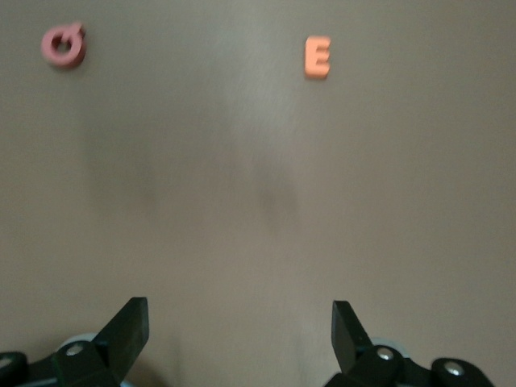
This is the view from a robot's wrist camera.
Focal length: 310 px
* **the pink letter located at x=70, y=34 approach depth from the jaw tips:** 4.4 inches
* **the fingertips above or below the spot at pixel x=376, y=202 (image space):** below
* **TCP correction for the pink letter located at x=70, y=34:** left by 5.9 inches, up by 7.5 inches
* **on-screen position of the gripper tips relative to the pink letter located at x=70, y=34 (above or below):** below
